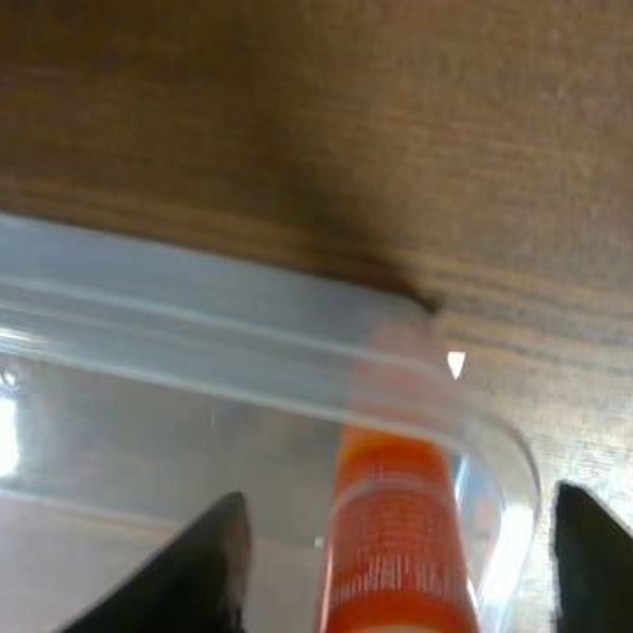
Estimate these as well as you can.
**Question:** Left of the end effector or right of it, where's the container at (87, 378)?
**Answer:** Left!

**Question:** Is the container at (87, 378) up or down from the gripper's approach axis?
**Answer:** Down

